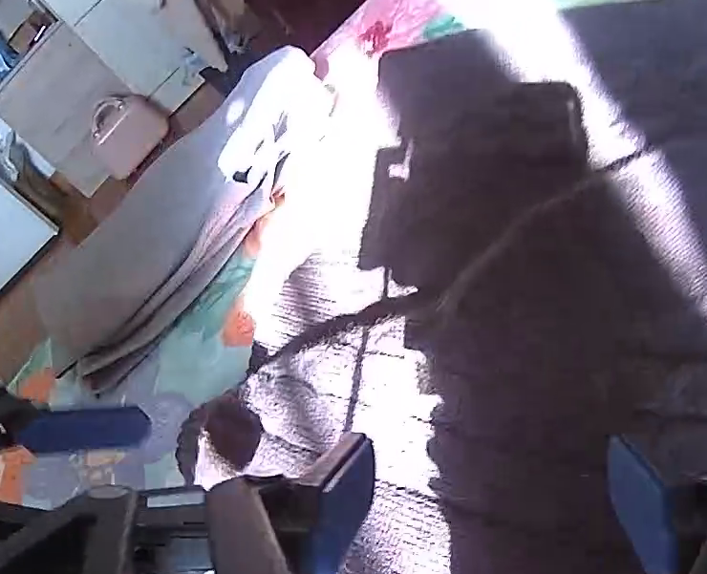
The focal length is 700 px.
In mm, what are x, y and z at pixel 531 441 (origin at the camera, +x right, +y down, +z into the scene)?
(64, 56, 251)

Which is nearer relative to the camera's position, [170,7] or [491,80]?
[491,80]

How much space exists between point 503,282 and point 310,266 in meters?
0.132

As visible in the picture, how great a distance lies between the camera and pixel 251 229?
17.92 inches

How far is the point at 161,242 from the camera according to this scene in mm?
461

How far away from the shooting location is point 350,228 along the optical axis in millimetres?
399

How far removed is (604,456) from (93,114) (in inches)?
97.76

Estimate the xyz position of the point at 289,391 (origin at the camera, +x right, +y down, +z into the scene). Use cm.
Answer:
(-3.3, 5.1, 35.5)

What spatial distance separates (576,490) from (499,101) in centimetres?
22.8

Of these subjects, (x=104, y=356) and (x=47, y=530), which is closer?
(x=47, y=530)

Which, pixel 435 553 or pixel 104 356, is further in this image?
pixel 104 356

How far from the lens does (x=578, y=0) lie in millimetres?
394

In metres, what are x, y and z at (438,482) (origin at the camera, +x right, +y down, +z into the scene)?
(0.031, 0.075, 0.268)

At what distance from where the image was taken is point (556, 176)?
319mm

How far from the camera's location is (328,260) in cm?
39.5

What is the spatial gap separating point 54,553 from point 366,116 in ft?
1.322

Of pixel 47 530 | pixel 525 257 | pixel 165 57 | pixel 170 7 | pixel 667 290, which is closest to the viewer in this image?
pixel 47 530

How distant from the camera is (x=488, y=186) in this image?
0.344m

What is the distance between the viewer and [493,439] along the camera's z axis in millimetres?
263

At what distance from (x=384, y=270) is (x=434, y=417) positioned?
0.315ft

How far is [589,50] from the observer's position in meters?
0.360

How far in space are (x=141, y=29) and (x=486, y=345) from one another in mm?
2237

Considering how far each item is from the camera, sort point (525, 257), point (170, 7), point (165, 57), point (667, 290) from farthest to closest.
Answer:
point (165, 57) → point (170, 7) → point (525, 257) → point (667, 290)
